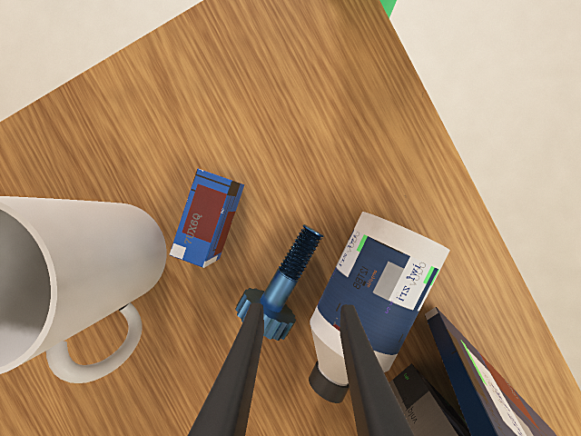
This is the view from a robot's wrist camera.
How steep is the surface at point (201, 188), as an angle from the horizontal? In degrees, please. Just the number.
0

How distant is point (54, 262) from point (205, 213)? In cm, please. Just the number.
9.5

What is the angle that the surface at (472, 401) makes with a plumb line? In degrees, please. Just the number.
0

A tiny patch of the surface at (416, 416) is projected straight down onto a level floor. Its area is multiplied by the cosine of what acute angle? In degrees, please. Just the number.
90

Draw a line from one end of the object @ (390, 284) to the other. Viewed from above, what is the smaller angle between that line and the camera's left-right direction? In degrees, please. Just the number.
65

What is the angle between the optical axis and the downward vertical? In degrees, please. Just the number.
4

